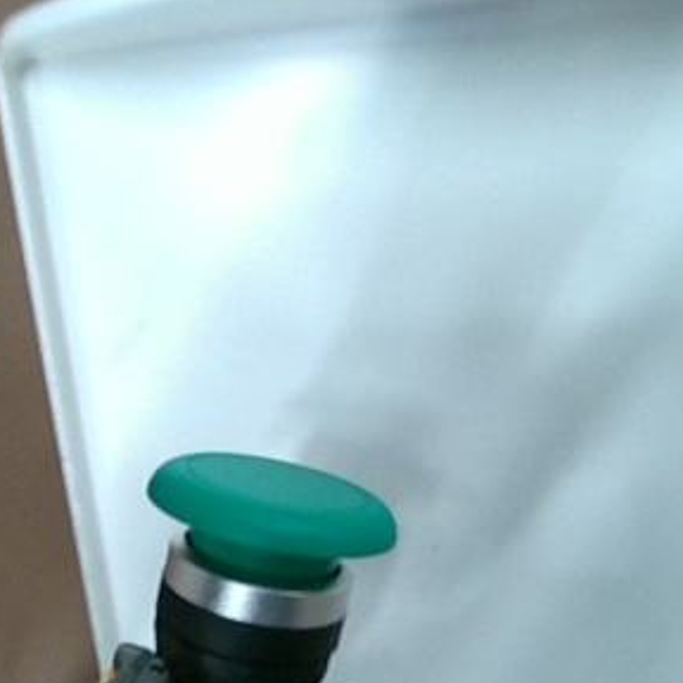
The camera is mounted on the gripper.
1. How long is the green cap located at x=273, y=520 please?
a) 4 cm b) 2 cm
a) 4 cm
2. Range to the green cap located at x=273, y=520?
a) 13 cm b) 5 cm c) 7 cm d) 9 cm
a) 13 cm
